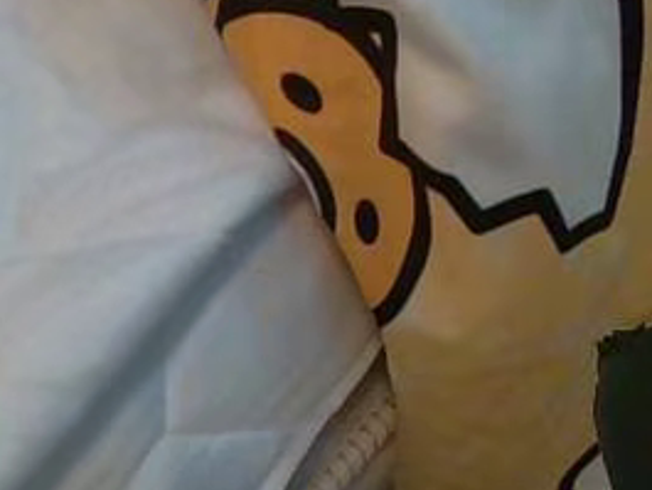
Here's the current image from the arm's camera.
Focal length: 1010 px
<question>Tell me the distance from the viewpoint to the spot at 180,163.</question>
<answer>28.0 centimeters</answer>
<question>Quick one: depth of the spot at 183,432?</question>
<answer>27.8 centimeters</answer>
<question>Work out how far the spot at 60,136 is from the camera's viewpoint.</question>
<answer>27.9 centimeters</answer>
